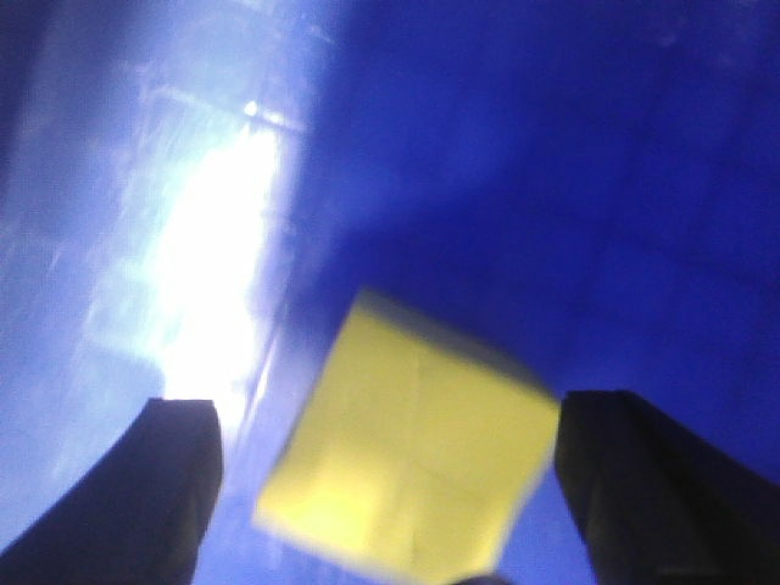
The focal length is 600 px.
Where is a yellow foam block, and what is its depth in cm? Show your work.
Position in the image: (416, 456)
Opposite edges: (307, 405), (518, 508)
Apparent size = √((518 − 307)² + (508 − 405)²) = 235 px
Actual size ≈ 5.1 cm
Depth = focal length × actual size / apparent size = 600 × 5.1 / 235 = 13.0 cm
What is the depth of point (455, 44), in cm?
17.3
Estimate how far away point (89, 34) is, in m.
0.201
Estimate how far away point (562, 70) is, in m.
0.176
